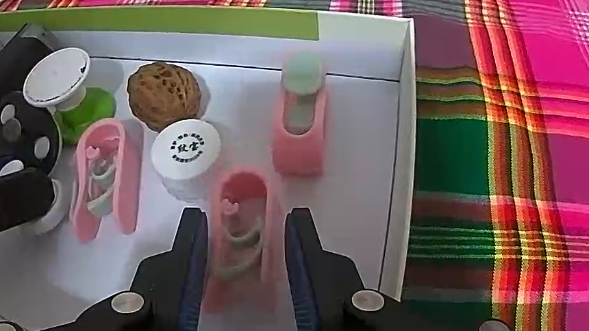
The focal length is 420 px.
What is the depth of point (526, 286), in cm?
11.1
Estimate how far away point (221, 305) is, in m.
0.13
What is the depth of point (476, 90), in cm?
16.6
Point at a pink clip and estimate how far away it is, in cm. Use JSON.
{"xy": [109, 155], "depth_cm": 16.0}
